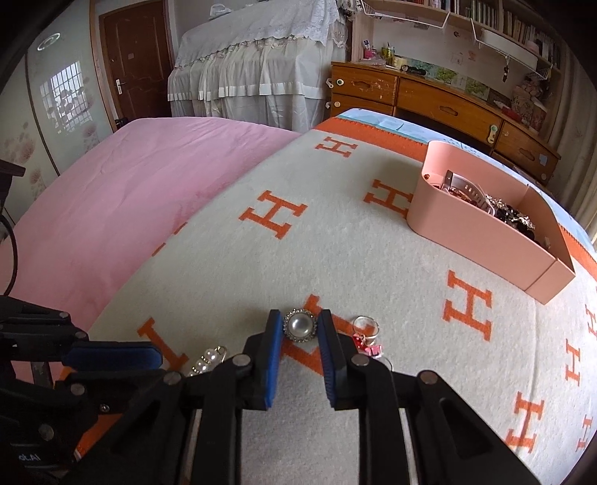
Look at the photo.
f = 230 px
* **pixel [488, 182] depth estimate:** 0.191 m
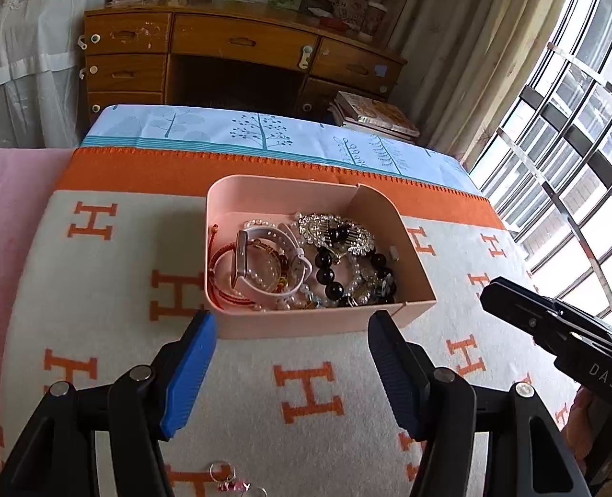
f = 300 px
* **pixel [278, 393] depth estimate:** 0.189 m
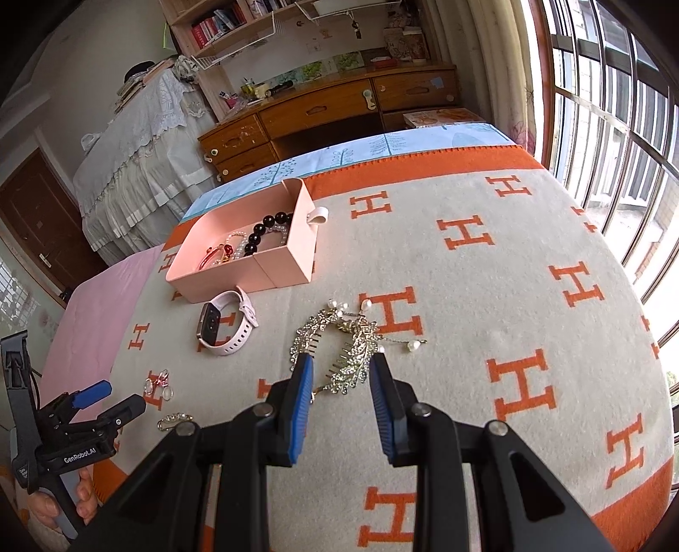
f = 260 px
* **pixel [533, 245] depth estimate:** 0.190 m
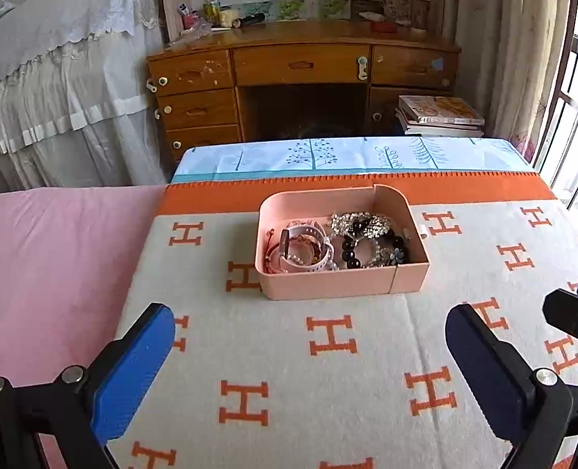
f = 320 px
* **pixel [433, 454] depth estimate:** 0.212 m
